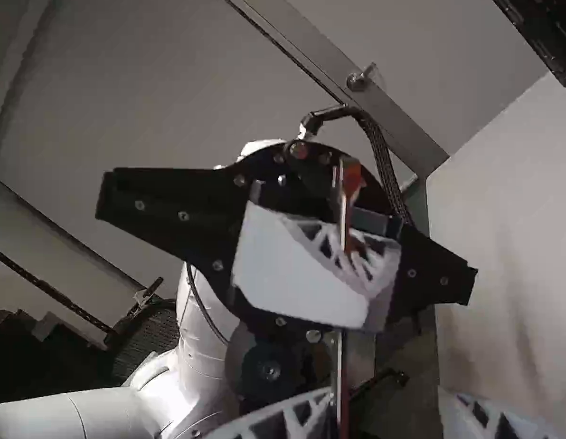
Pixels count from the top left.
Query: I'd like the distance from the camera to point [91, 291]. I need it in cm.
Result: Roughly 292.3 cm.
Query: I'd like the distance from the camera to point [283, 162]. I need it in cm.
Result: Roughly 18.4 cm.
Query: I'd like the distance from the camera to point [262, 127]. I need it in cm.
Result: Roughly 241.2 cm.
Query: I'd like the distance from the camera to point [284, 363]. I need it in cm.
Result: Roughly 19.9 cm.
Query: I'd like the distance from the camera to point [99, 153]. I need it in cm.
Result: Roughly 269.2 cm.
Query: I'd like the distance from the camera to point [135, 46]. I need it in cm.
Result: Roughly 235.5 cm.
